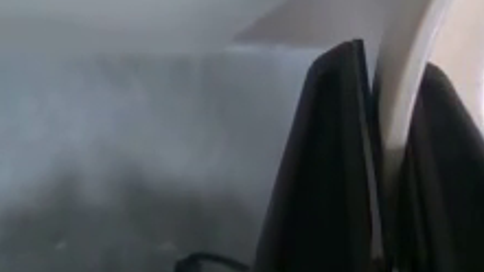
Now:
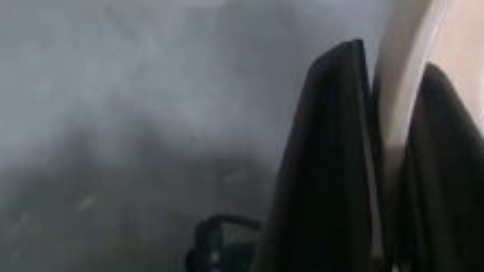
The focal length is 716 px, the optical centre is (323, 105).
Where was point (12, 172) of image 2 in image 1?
[0, 211]
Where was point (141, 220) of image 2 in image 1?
[123, 260]
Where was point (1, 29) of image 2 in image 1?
out of view
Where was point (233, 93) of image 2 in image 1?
[214, 139]
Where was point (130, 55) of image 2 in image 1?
[117, 102]
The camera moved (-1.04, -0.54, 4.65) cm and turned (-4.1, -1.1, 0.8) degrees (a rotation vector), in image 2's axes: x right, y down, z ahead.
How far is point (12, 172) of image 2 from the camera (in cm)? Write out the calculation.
In image 1: (0, 211)
Lens distortion: small
Corrected for the turn = (0, 211) rotated by (4.1, 1.1, -0.8) degrees = (20, 163)
Parallax in y = 163 - 172 = -9 px, too small to triangulate
Depth by eye: about 72.9 cm
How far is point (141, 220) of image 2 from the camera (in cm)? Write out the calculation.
In image 1: (123, 260)
Lens distortion: small
Corrected for the turn = (123, 260) rotated by (4.1, 1.1, -0.8) degrees = (142, 209)
Parallax in y = 209 - 220 = -11 px
Pixels from centre = 209 - 105 = 104 px
Depth = (focal length * move down - pixels from centre * move ahead) / parallax = (716 * (-0.54) - 104 * 4.65) / (-11) = (-386.64 - 483.6) / (-11) = -870.24 / (-11) = 79.1 cm
